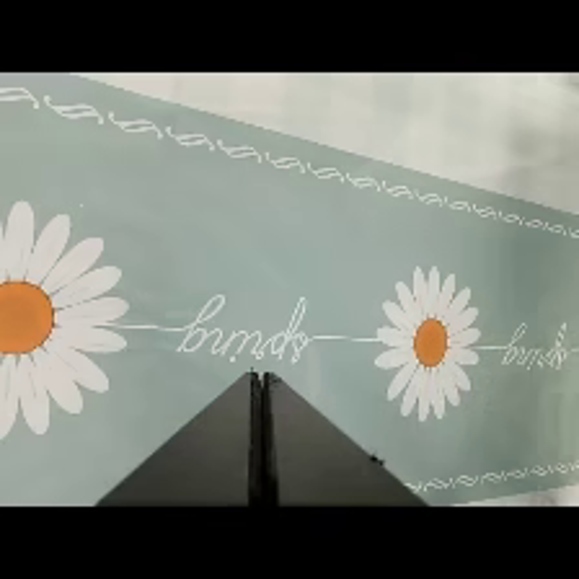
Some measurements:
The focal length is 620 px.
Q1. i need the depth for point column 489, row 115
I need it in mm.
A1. 536 mm

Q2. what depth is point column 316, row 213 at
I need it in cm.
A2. 44 cm

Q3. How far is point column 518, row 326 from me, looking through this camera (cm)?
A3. 57 cm

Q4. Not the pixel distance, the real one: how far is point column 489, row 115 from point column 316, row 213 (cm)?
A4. 21 cm

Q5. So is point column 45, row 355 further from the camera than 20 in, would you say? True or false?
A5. false

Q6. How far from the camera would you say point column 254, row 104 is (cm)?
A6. 40 cm

